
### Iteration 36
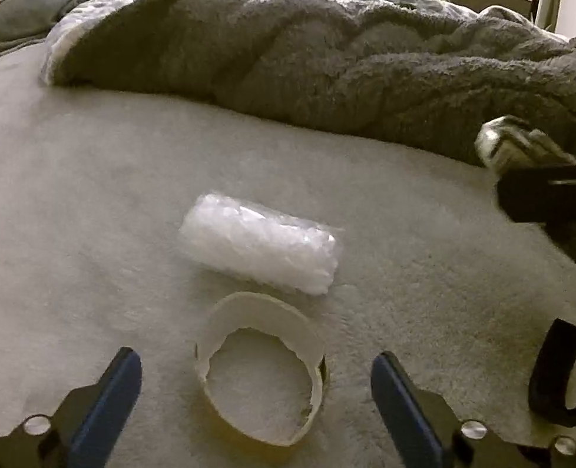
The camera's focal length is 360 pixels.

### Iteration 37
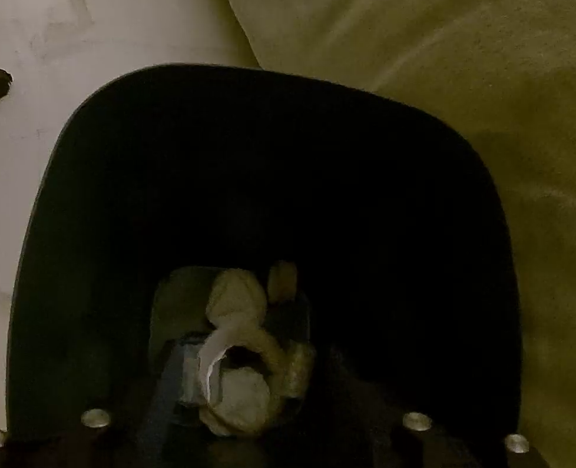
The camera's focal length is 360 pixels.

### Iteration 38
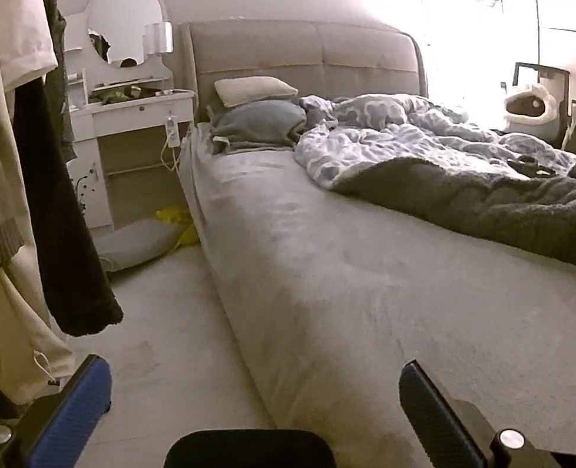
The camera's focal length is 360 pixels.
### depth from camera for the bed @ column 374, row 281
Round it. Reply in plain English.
The camera depth at the bed @ column 374, row 281 is 0.48 metres.

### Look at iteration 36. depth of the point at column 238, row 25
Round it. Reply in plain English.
Measured from the camera, the point at column 238, row 25 is 0.25 metres away.

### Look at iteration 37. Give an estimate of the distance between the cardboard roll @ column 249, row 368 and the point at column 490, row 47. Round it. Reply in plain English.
The vector from the cardboard roll @ column 249, row 368 to the point at column 490, row 47 has a length of 0.33 metres.

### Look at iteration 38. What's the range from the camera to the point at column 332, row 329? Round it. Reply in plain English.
Seen from the camera, the point at column 332, row 329 lies at a depth of 0.43 metres.

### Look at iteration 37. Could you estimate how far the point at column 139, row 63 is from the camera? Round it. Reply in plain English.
Along the camera's viewing axis, the point at column 139, row 63 is 0.48 metres out.

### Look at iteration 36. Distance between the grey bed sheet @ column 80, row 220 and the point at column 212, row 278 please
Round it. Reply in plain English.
From the grey bed sheet @ column 80, row 220 to the point at column 212, row 278 it is 0.09 metres.

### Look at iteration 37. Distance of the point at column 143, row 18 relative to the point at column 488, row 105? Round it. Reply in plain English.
The actual distance between the point at column 488, row 105 and the point at column 143, row 18 is close to 0.59 metres.

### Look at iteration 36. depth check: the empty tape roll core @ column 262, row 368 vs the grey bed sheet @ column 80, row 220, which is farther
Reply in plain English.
In terms of distance to the camera, between the empty tape roll core @ column 262, row 368 and the grey bed sheet @ column 80, row 220 the larger belongs to the grey bed sheet.

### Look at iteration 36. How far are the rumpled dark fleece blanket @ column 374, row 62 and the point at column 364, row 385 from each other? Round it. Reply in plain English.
The segment joining the rumpled dark fleece blanket @ column 374, row 62 and the point at column 364, row 385 has a length of 0.22 metres.

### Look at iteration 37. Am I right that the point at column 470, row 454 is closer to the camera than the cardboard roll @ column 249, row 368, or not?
yep

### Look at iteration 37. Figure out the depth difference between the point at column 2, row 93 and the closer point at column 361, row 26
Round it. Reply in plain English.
Seen from the camera, the point at column 2, row 93 lies further off than the point at column 361, row 26 by about 0.17 metres.

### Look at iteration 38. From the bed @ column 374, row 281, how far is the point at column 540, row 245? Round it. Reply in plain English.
The bed @ column 374, row 281 and the point at column 540, row 245 are 0.32 metres apart.

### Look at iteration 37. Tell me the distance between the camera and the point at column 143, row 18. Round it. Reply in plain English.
The camera sees the point at column 143, row 18 at a depth of 0.52 metres.

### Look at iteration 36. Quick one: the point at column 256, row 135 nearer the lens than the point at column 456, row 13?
yep

